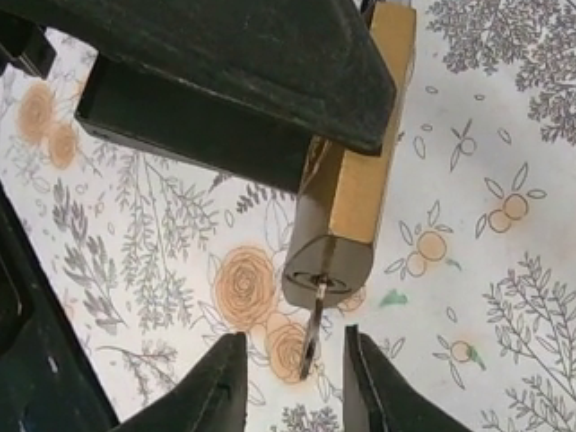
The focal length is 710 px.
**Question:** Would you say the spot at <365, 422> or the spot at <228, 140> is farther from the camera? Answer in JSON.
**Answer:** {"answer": "spot at <228, 140>"}

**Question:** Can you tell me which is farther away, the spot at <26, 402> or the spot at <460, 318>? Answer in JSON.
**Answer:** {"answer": "spot at <26, 402>"}

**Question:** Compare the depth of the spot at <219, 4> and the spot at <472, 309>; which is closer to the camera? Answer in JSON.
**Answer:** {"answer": "spot at <219, 4>"}

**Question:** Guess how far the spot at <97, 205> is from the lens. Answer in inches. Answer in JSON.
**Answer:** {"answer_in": 16.2}

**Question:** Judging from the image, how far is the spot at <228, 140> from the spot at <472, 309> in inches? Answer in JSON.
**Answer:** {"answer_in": 4.8}

